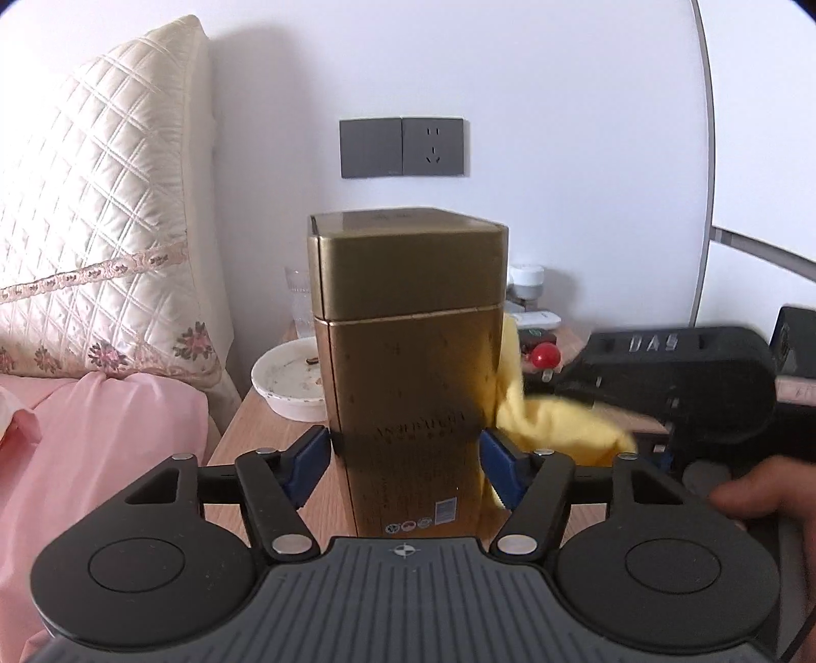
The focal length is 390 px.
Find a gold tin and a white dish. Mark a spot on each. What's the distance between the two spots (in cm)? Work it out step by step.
Gold tin: at (406, 286), depth ≈ 11.1 cm
White dish: at (290, 385), depth ≈ 35.1 cm
Offset across the image ≈ 12.6 cm
Depth offset = 35.1 − 11.1 = 24.0 cm
Distance = √(offset across the image² + depth offset²) = √(12.6² + 24.0²) = 27.1 cm
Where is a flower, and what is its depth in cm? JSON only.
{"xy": [194, 343], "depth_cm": 45.4}
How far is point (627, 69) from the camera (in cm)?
45.8
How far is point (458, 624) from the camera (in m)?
0.04
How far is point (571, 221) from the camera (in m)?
0.58
